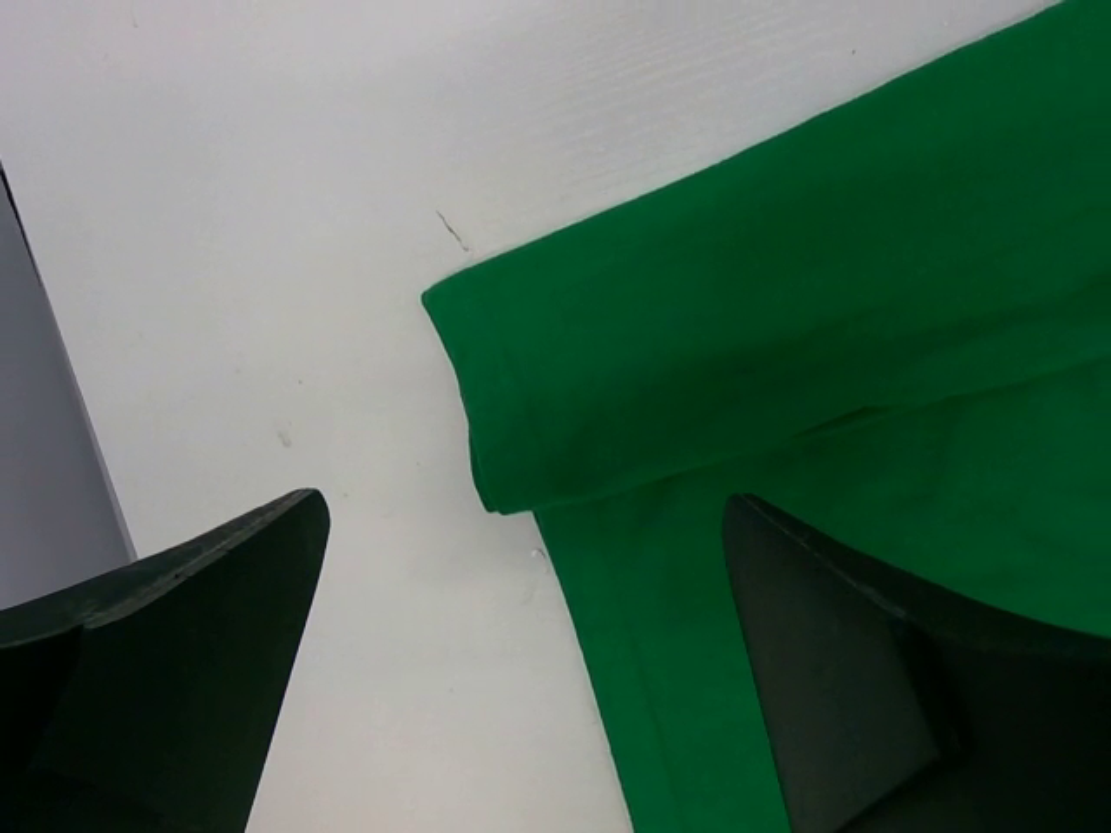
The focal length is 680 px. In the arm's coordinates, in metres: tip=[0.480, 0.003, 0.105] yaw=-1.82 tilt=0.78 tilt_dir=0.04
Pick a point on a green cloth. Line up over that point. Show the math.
Green cloth: pixel (846, 325)
Where the gripper would land: (599, 445)
Error right in the picture ≈ 0.074 m
Error up in the picture ≈ 0.041 m
Picture right, in the arm's axes = (cos(yaw), sin(yaw)) = (cos(-1.82), sin(-1.82)) = (-0.247, -0.969)
Picture up, in the arm's axes = (-sin(yaw), cos(yaw)) = (0.969, -0.247)
Move = error right · picture right + error up · picture up = 0.074 · (-0.247, -0.969) + 0.041 · (0.969, -0.247) = (0.021, -0.082) m
New position = tip + move = (0.480, 0.003) + (0.021, -0.082) = (0.501, -0.079) m
Length of the move = √(0.021² + (-0.082)²) = 0.085 m
Lined up before moving (within 0.02 m)? 0.085 ≥ 0.02, so no
